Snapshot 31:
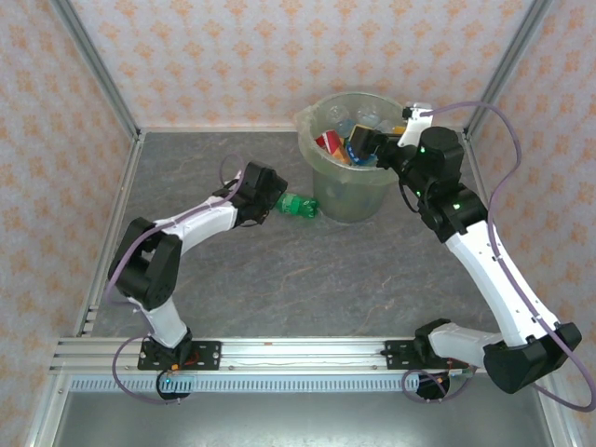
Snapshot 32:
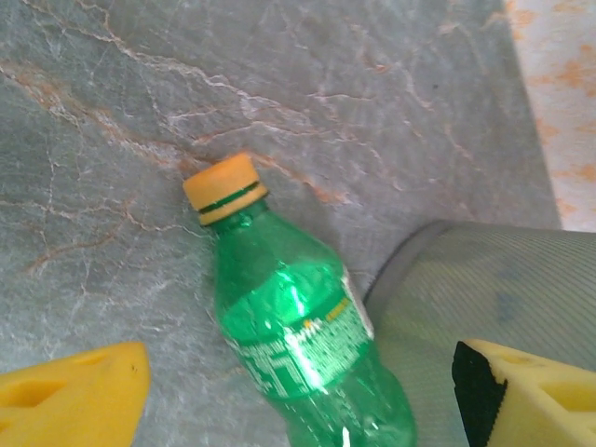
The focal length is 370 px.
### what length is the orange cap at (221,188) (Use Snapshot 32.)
Somewhere around 0.029 meters.

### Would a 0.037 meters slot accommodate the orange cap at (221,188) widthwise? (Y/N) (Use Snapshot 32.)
Y

